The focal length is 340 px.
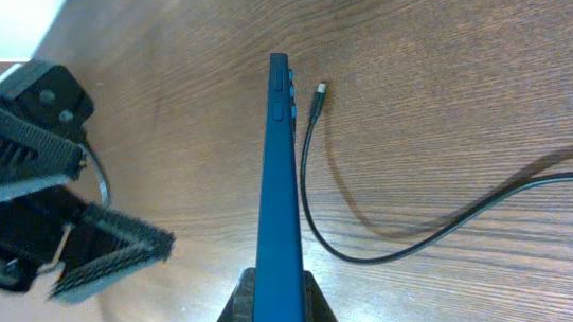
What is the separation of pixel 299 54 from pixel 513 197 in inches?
7.24

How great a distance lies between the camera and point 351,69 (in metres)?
0.254

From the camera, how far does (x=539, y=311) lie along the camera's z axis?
20.2cm

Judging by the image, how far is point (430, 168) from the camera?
0.751 feet

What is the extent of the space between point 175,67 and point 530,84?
0.357 meters

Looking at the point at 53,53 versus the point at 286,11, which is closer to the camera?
the point at 286,11

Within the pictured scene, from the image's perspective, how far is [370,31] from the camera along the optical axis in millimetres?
238

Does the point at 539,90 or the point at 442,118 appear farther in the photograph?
the point at 442,118

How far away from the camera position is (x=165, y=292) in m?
0.568

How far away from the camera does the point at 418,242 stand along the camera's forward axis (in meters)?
0.245

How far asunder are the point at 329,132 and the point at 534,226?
0.148m

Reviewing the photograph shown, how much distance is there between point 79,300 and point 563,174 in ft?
0.959

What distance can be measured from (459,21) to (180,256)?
17.87 inches

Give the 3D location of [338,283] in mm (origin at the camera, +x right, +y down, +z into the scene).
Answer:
(46, 109, 305)

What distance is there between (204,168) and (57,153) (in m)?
0.270

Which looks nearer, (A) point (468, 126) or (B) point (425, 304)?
(A) point (468, 126)

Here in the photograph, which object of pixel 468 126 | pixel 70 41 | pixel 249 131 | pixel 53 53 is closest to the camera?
pixel 468 126

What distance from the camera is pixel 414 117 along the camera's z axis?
9.02 inches

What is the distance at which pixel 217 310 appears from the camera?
461mm

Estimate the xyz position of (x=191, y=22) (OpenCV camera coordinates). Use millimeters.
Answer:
(-104, -151, 374)

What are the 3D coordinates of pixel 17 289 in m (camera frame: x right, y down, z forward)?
(-0.163, 0.078, 0.206)

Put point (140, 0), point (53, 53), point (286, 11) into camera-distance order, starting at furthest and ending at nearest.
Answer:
1. point (53, 53)
2. point (140, 0)
3. point (286, 11)

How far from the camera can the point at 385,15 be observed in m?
0.229
